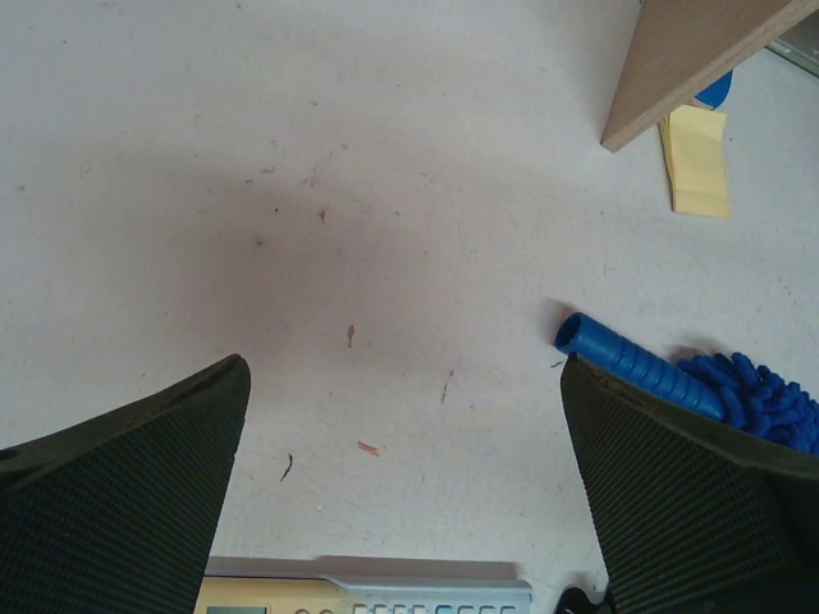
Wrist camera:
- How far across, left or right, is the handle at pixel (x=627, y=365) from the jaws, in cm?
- 12 centimeters right
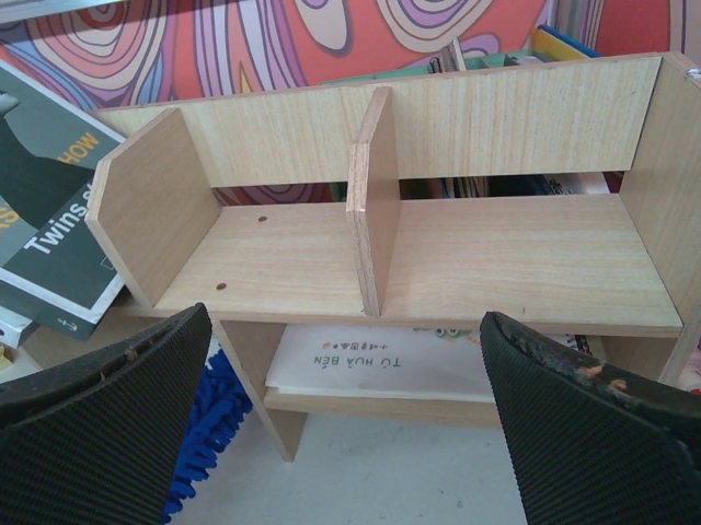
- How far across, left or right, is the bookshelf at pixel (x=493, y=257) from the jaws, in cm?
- 11 centimeters right
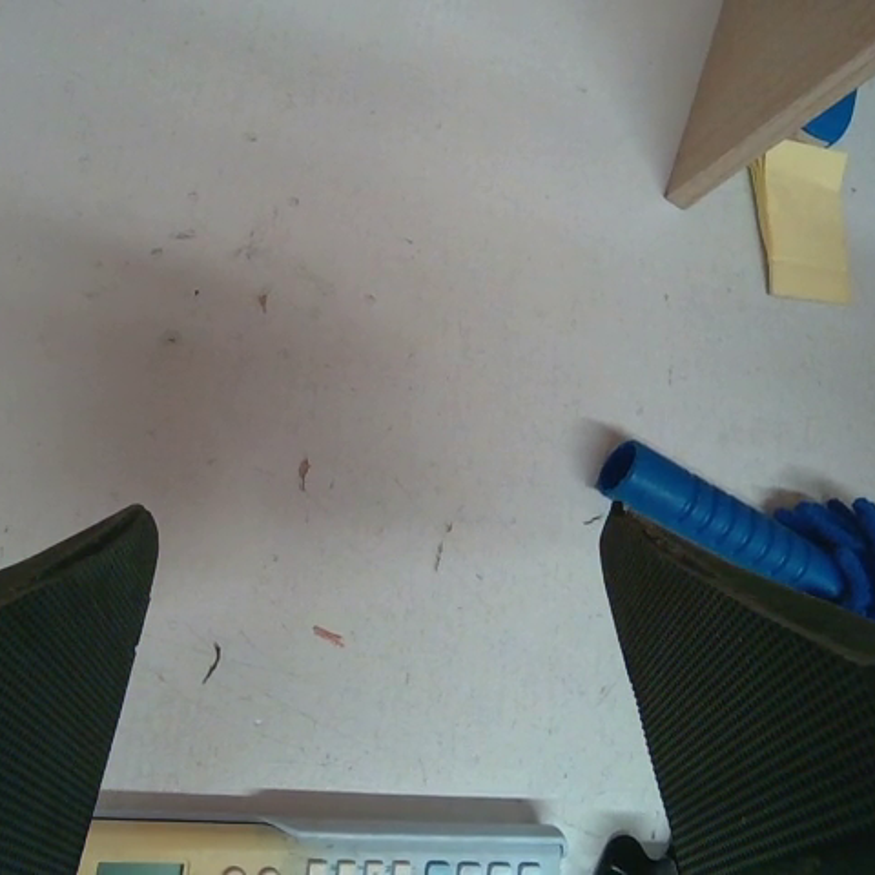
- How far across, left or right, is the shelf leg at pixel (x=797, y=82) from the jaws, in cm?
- 16 centimeters right
